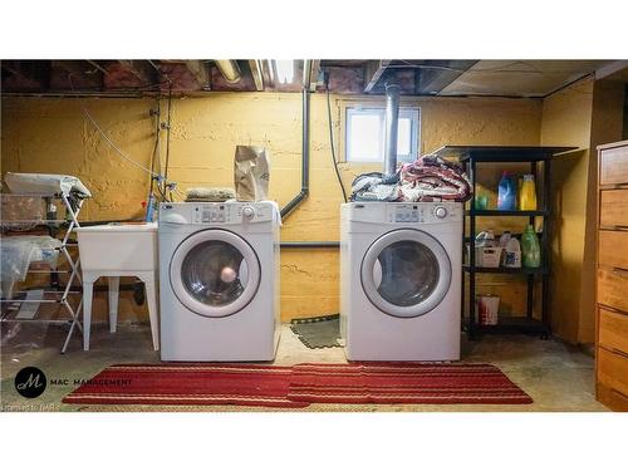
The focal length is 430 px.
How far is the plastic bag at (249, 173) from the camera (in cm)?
235.4
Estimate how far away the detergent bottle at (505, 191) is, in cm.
300.2
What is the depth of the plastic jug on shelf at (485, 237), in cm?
297.6
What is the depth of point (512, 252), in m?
2.904
